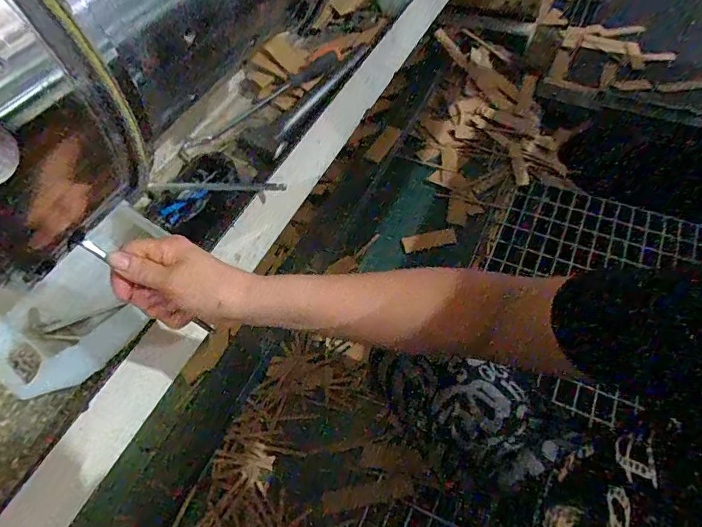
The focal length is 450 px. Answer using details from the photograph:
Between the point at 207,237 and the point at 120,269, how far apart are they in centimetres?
27.2

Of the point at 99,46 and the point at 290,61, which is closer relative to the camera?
the point at 99,46

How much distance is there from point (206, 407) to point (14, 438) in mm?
405

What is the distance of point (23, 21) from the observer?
0.805 feet

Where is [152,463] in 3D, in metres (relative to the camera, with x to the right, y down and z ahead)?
(-0.360, 0.363, 0.818)

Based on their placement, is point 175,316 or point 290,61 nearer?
point 175,316

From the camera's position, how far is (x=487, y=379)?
590mm

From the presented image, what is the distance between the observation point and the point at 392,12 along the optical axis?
0.911m

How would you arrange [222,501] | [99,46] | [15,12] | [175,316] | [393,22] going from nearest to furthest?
[15,12] → [99,46] → [175,316] → [222,501] → [393,22]

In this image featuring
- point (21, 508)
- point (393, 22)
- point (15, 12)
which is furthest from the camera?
point (393, 22)

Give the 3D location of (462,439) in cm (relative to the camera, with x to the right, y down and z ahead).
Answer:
(14.4, 22.8, 58.3)

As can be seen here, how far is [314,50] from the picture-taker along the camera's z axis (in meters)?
0.877

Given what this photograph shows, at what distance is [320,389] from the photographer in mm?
894

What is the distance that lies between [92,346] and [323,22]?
2.454 feet

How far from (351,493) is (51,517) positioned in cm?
48.3

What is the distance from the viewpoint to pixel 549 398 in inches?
21.67

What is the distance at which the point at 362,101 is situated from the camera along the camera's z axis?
84.0 centimetres

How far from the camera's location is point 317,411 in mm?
880

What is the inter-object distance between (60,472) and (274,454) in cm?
43.0

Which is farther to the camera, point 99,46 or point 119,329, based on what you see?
point 119,329

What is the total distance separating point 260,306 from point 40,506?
34.1cm

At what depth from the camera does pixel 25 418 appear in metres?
0.495

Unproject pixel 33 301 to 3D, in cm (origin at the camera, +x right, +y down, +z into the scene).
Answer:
(-40.8, 4.9, 57.9)
